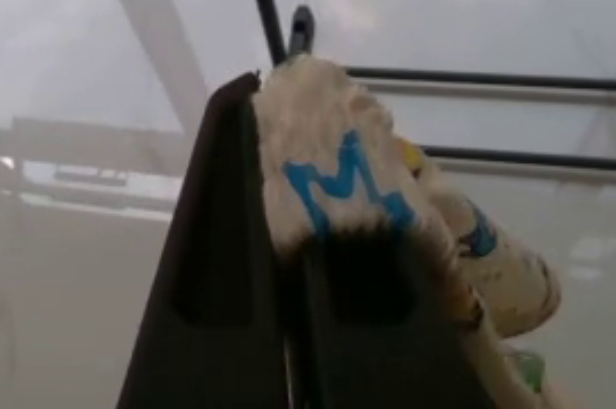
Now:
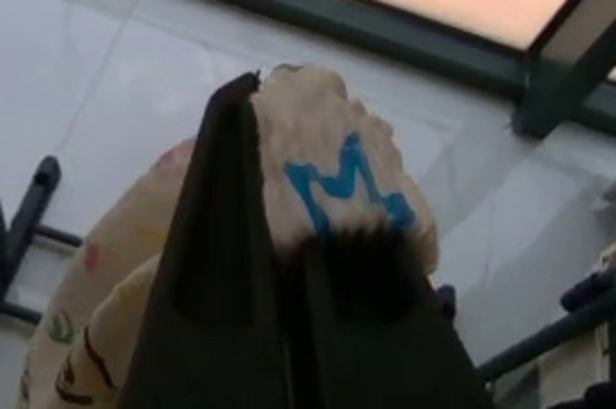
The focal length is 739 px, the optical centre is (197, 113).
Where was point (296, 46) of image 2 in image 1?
out of view
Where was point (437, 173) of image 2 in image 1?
out of view
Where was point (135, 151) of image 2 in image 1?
out of view
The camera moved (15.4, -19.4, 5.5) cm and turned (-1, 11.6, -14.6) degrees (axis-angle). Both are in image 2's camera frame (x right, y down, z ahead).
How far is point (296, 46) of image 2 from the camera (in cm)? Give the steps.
Same point in image 1: out of view, so can't triangulate
Depth ≈ 98.6 cm
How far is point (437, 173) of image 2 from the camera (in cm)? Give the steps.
Same point in image 1: out of view, so can't triangulate
Depth ≈ 94.7 cm
